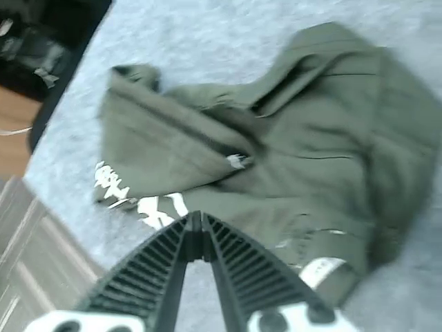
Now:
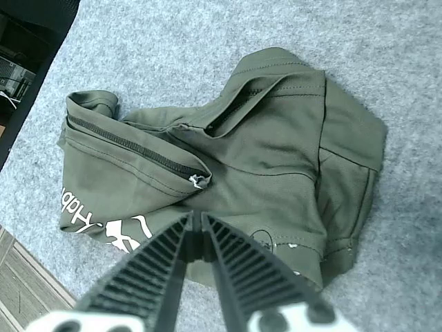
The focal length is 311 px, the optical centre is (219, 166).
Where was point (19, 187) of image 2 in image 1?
[56, 159]
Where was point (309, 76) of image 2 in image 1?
[366, 54]
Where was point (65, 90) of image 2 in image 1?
[106, 65]
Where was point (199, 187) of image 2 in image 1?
[238, 168]
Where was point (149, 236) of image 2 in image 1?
[185, 213]
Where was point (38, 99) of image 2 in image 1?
[77, 74]
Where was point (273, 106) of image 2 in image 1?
[324, 85]
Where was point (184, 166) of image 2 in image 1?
[223, 145]
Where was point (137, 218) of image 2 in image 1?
[172, 196]
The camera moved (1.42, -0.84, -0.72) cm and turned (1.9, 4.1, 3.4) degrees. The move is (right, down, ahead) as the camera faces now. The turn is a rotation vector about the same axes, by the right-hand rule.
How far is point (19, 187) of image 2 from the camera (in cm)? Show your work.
Same point in image 1: (56, 159)
Lens distortion: small
With the camera's turn undone = (56, 159) rotated by (-1.9, -4.1, -3.4) degrees = (27, 180)
Shift in x = 27 - 19 = 8 px, too small to triangulate
Depth by eye: about 35.6 cm
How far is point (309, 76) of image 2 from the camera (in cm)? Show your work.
Same point in image 1: (366, 54)
Lens distortion: small
With the camera's turn undone = (366, 54) rotated by (-1.9, -4.1, -3.4) degrees = (332, 61)
Shift in x = 332 - 309 = 23 px
Pixels from centre = 332 - 219 = 113 px
Depth = (focal length * move right - pixels from centre * move ahead) / shift = (311 * 1.42 - 113 * (-0.72)) / 23 = (441.62 - (-81.36)) / 23 = 522.98 / 23 = 22.7 cm
